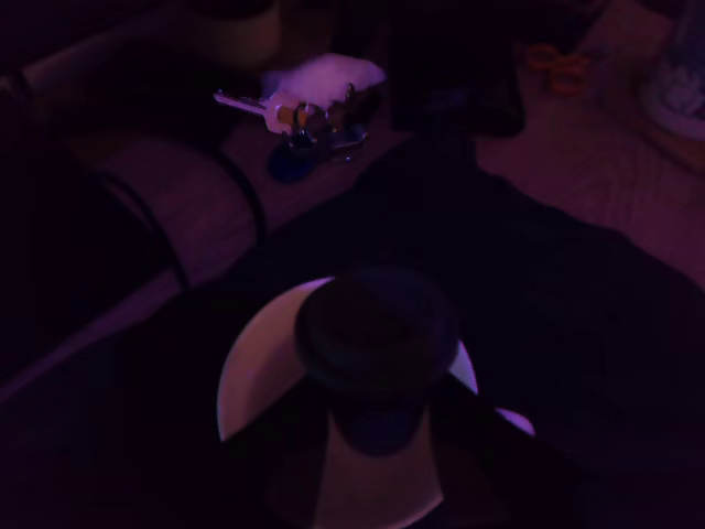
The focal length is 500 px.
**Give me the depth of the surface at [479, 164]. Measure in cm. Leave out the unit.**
32.4

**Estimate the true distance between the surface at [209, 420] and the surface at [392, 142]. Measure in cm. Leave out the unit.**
20.8

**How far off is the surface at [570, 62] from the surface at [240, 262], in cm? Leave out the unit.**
29.8

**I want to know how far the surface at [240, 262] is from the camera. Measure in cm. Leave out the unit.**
24.9

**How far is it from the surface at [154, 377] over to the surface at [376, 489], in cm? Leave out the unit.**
10.7

